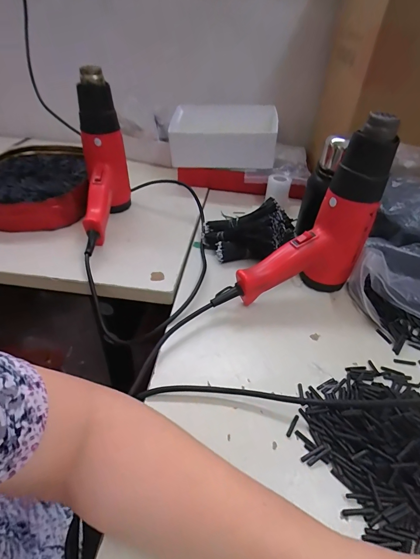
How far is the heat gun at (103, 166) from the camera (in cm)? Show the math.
Edge pixels: (92, 65), (101, 245)
Real span ≈ 29.9 cm
Apparent span = √((101 - 92)² + (245 - 65)²) = 180 px
Focal length ≈ 320 px
Depth = focal length × real span / apparent span = 320 × 29.9 / 180 = 53.2 cm
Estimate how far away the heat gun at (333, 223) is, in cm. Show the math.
Edge pixels: (399, 121), (245, 305)
Real span ≈ 30.9 cm
Apparent span = √((399 - 245)² + (305 - 121)²) = 240 px
Depth = focal length × real span / apparent span = 320 × 30.9 / 240 = 41.2 cm
